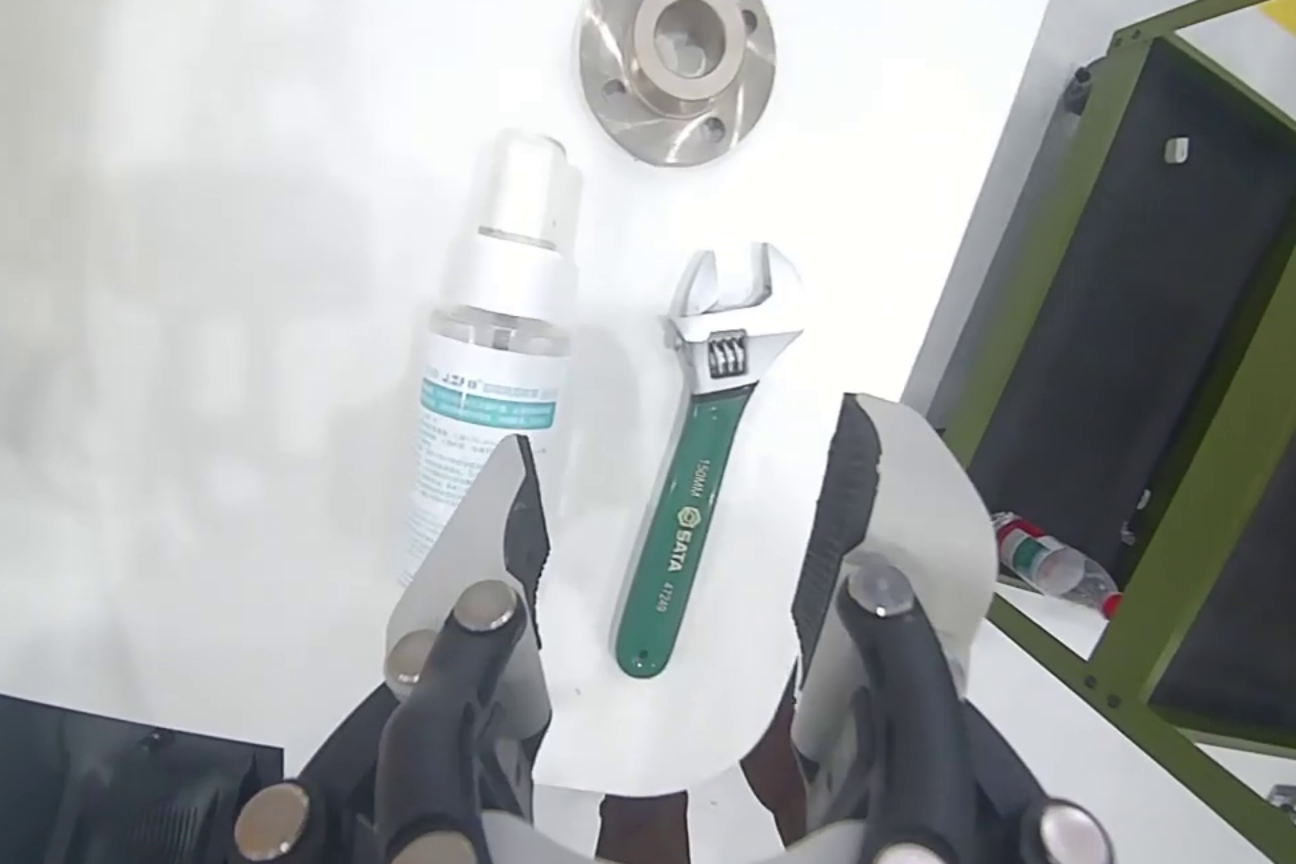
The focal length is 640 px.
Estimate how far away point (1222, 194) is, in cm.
75.8
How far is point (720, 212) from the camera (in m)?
0.20
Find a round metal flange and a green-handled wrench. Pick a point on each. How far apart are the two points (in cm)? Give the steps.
Round metal flange: pixel (679, 51), depth ≈ 17.6 cm
Green-handled wrench: pixel (727, 350), depth ≈ 20.4 cm
Gap in the image plane ≈ 8.1 cm
Depth gap = 20.4 − 17.6 = 2.8 cm
Distance = √(gap in the image plane² + depth gap²) = √(8.1² + 2.8²) = 8.6 cm
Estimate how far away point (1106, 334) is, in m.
0.78
